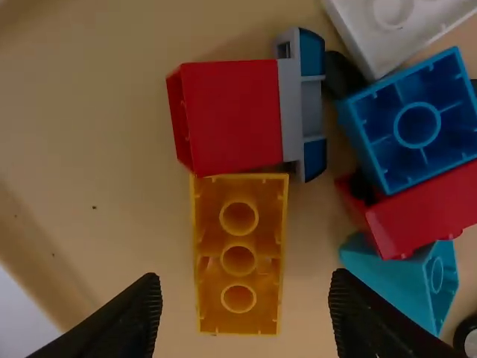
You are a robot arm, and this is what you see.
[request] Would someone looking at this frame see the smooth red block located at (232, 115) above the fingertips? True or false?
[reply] True.
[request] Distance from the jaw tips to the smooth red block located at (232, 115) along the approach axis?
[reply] 0.020 meters.
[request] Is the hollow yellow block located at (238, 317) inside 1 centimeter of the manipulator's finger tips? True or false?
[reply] False.
